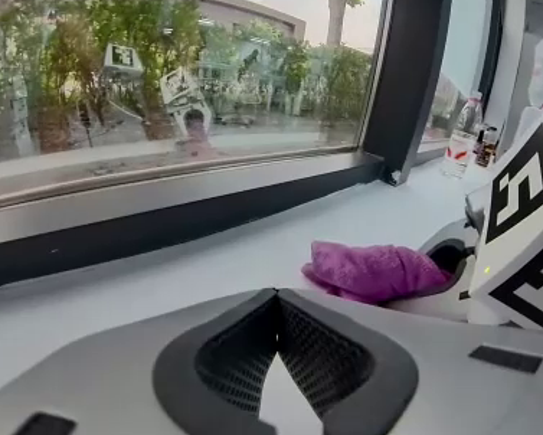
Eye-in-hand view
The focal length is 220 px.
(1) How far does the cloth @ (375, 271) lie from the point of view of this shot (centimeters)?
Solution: 18 cm
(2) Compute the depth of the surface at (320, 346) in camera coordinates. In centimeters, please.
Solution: 8 cm
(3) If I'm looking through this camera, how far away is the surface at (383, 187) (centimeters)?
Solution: 45 cm
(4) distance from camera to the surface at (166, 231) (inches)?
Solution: 9 in
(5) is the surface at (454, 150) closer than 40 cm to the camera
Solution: no
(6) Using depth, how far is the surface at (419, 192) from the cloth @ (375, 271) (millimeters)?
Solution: 412 mm
